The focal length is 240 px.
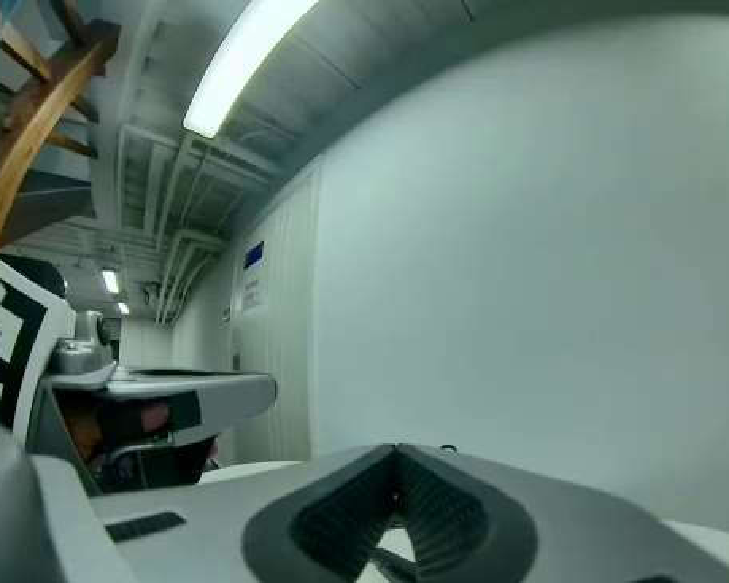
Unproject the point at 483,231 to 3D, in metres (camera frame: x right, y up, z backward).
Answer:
(0.267, 0.144, -0.505)

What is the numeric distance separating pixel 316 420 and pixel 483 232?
2.423 feet

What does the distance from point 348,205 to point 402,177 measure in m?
0.231

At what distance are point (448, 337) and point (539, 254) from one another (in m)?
0.262

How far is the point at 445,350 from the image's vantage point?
0.505m

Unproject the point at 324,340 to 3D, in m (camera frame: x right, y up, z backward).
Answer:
(-0.132, -0.159, -0.774)

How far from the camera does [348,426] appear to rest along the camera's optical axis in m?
0.632

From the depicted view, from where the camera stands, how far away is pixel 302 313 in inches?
35.18

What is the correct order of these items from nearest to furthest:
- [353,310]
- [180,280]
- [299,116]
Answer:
[353,310], [299,116], [180,280]

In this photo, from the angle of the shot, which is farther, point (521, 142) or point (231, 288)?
point (231, 288)

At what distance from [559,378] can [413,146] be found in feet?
2.515

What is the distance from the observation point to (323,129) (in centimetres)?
123.4

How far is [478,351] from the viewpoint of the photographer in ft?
1.492

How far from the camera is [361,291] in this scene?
717 millimetres

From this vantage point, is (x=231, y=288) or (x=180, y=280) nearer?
(x=231, y=288)

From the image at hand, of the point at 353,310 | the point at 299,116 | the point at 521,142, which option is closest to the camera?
the point at 521,142

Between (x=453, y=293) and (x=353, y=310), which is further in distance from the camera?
(x=353, y=310)

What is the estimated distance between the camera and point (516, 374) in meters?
0.393

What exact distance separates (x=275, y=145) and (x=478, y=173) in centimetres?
140.6

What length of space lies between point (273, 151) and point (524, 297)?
169.2 centimetres

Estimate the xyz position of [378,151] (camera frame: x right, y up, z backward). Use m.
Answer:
(0.042, 0.515, -0.838)

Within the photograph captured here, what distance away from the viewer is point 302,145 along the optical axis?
1.335 metres

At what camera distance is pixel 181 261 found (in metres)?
1.911
